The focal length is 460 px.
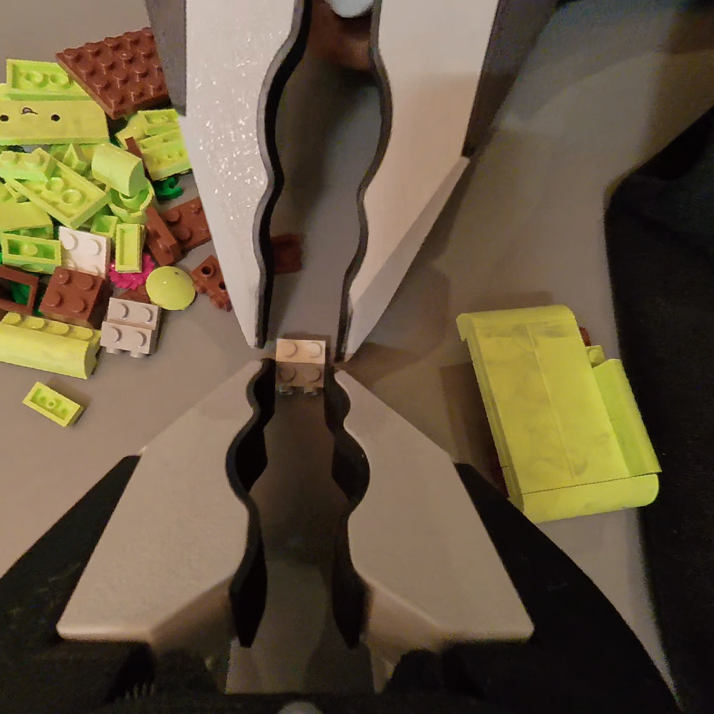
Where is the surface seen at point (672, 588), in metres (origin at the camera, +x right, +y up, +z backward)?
(0.090, -0.068, -0.136)

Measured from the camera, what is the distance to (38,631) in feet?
0.178

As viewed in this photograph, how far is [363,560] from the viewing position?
0.071m

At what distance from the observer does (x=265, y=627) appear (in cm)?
12.6

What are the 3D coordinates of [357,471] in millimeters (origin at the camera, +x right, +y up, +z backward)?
(0, -25, -97)

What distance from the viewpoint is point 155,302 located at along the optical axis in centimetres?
15.0

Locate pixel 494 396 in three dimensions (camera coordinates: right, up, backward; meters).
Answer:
(0.037, -0.012, -0.133)

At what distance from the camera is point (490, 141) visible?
0.200m

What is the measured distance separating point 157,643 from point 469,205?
0.176m

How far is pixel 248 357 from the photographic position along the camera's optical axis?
0.506 feet

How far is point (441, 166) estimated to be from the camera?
0.406ft

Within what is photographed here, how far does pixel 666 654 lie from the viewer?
13.6 centimetres

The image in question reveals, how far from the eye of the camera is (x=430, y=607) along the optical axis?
0.064 metres
